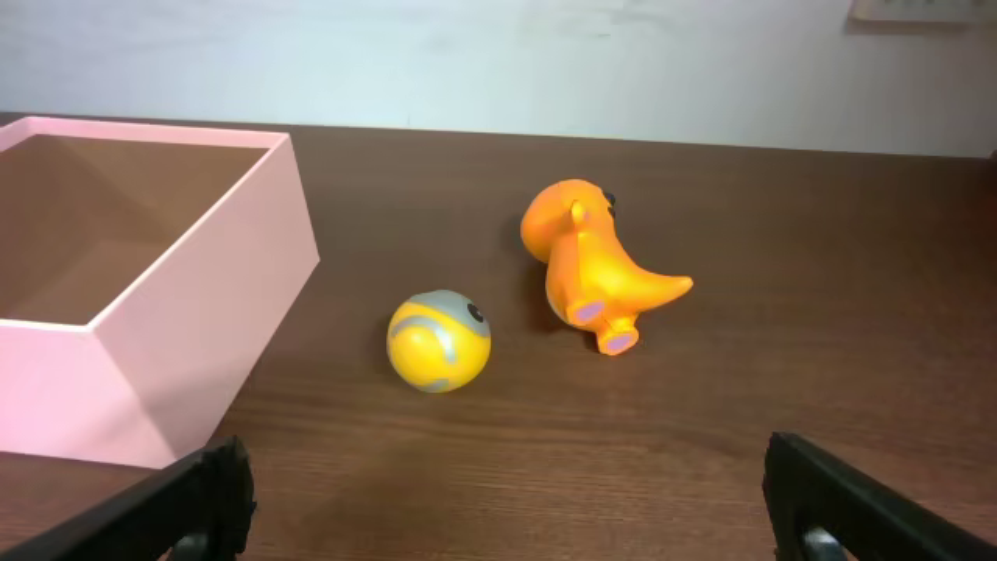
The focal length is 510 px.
Suppose an object were set at the exact midpoint of the orange dinosaur and the yellow ball. Would it show up left of the orange dinosaur in the image?
[A] yes [B] no
A

Which side of the yellow ball, right or left as the camera sees it, would you poke so that it slides farther from the orange dinosaur?
[A] left [B] right
B

